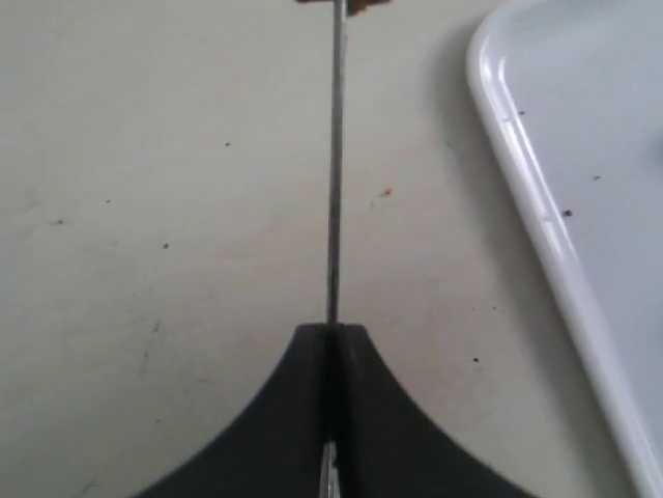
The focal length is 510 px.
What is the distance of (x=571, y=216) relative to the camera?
8.90 inches

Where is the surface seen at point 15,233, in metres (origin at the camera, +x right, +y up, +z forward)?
(-0.131, -0.003, 0.214)

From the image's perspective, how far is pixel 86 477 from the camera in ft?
0.70

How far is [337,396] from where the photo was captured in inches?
3.98

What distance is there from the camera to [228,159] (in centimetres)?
22.0

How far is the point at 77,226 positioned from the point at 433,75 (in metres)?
0.17

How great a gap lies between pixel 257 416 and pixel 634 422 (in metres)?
0.21

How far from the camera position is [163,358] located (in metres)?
0.22

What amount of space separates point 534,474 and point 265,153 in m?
0.18

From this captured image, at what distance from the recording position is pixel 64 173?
216mm

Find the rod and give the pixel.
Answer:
[335,167]

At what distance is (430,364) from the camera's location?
8.77 inches

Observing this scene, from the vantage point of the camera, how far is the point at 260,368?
0.22m

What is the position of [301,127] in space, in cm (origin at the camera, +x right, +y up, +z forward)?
(-1.2, 4.3, 22.2)

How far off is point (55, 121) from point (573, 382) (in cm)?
24.9
